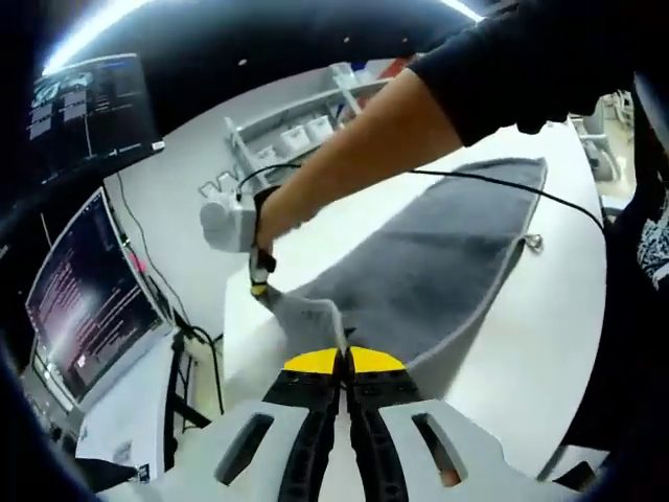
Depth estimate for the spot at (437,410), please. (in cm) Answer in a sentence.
The range from the camera to the spot at (437,410) is 5.6 cm.
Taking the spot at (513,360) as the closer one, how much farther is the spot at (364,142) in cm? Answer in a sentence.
The difference in camera distance, the spot at (364,142) minus the spot at (513,360), is 7.3 cm.
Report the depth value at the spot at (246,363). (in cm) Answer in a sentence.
Measured from the camera, the spot at (246,363) is 31.8 cm away.
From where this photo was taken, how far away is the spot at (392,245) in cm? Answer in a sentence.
The scene depth at the spot at (392,245) is 40.8 cm.
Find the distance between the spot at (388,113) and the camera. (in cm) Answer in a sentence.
The distance between the camera and the spot at (388,113) comes out to 17.0 cm.
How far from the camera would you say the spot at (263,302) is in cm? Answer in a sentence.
The camera is separated from the spot at (263,302) by 37.2 cm.
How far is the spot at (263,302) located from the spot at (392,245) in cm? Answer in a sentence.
The spot at (263,302) and the spot at (392,245) sit about 25.8 cm from each other.
